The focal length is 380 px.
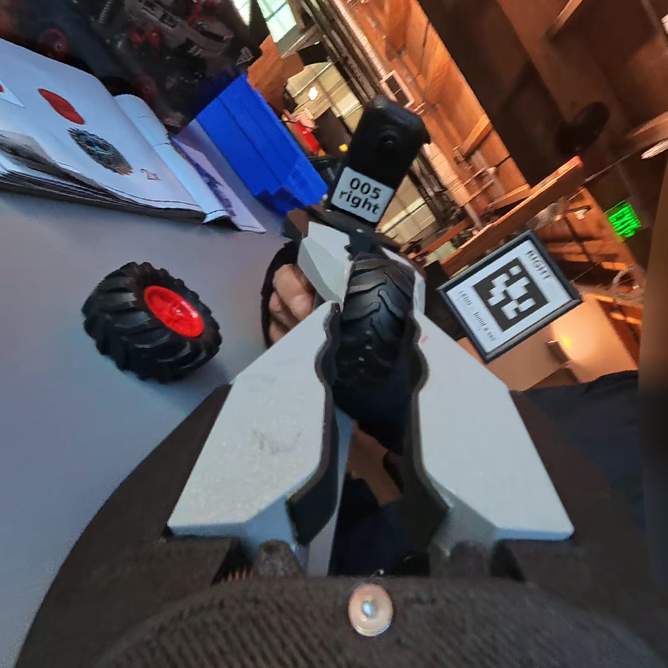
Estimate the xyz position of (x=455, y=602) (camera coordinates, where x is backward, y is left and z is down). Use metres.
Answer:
(-0.048, -0.017, 0.036)

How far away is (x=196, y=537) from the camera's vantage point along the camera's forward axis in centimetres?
6.4

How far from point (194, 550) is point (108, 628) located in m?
0.013

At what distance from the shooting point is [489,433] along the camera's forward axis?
0.253 ft

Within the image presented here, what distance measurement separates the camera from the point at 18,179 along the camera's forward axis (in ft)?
0.614

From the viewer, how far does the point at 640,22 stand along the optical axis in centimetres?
287.2

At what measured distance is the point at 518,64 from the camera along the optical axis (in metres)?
3.666

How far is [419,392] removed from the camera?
93mm

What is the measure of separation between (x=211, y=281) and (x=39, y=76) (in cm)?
16.2

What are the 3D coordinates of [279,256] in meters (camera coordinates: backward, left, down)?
(-0.273, 0.036, -0.054)

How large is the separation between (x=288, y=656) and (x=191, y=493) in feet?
0.112

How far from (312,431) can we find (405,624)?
41 mm

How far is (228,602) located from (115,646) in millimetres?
13

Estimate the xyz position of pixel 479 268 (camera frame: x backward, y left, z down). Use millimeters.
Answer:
(-993, -402, -178)

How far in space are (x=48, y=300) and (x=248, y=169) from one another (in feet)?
1.769

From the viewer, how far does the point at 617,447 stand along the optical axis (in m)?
0.272

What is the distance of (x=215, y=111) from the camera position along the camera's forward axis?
63.6 cm

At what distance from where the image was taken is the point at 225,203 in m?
0.475
